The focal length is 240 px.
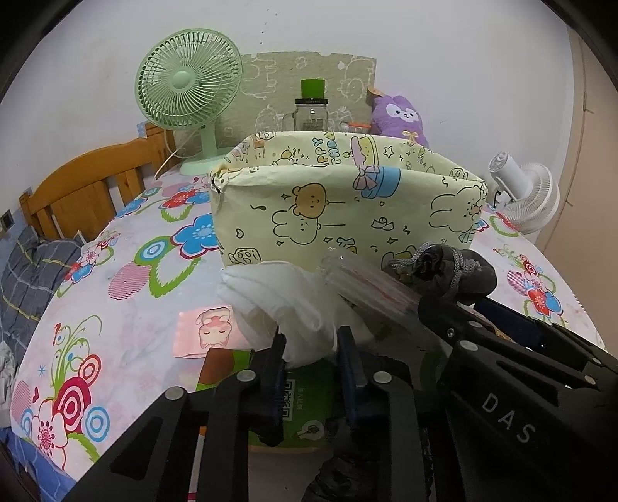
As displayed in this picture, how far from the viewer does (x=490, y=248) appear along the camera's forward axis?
24.0 cm

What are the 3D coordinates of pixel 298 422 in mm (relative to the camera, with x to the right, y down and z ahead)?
(-6, 69, 93)

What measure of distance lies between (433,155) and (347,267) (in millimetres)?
165

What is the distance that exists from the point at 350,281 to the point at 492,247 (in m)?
0.24

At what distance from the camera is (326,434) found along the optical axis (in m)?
0.09

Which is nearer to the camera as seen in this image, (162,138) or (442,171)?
(442,171)

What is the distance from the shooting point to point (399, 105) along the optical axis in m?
0.47

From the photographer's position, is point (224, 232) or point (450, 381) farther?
point (224, 232)

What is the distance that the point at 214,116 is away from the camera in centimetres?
35.8

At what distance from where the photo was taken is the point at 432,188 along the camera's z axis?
13.2 cm

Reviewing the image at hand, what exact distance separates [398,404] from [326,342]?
5.0 centimetres

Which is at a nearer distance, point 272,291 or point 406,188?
point 272,291

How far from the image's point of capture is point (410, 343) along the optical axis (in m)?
0.15

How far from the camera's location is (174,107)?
0.30m

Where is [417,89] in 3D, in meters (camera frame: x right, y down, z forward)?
(0.301, -0.514, 0.481)

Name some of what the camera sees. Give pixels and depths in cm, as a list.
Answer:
- box (347, 204): 13.6 cm

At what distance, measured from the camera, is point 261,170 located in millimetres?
120

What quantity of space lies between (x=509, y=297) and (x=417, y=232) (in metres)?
0.14
